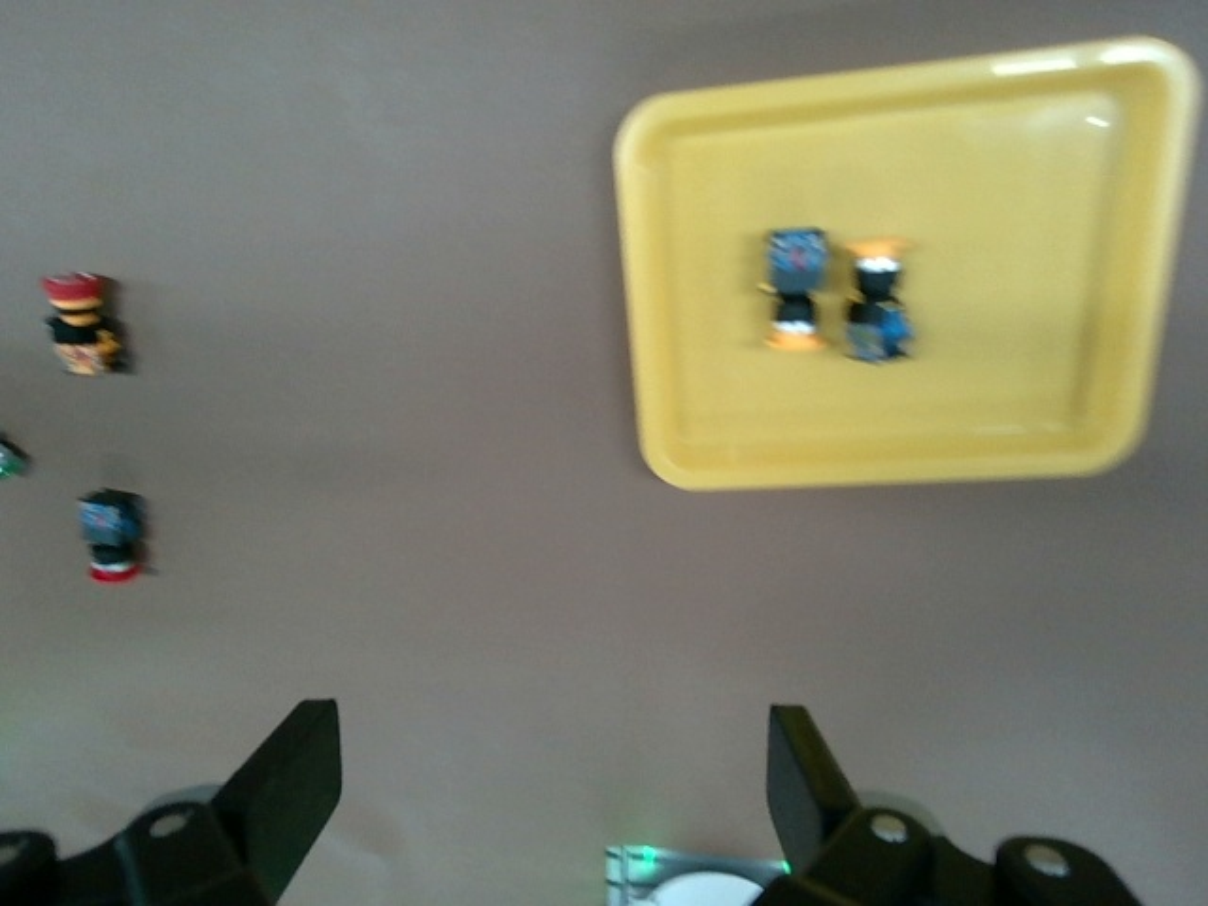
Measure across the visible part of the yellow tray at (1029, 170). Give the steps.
Actual size ≈ 26.7 cm
Edge pixels: (902, 67), (934, 479)
Apparent size = sqrt((934 - 902)^2 + (479 - 67)^2) = 413 px
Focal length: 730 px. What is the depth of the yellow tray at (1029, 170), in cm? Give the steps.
Depth = focal length * actual size / apparent size = 730 * 26.7 / 413 = 47.2 cm
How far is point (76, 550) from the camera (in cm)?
66.5
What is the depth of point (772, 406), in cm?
53.4
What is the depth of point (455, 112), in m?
0.49
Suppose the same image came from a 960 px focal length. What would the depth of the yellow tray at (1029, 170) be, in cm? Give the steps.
Depth = focal length * actual size / apparent size = 960 * 26.7 / 413 = 62.1 cm
